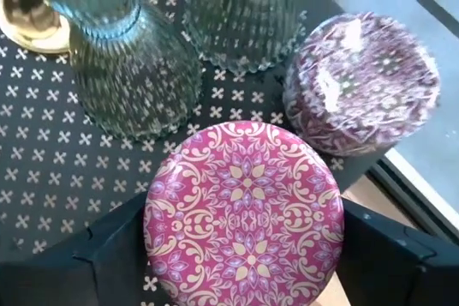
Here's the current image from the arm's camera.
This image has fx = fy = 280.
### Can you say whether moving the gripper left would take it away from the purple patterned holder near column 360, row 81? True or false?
True

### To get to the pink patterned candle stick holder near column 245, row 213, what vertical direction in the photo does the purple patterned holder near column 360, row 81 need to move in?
down

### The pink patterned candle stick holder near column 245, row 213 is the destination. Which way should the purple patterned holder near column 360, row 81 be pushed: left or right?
left

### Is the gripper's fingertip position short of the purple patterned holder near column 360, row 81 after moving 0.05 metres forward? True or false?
False

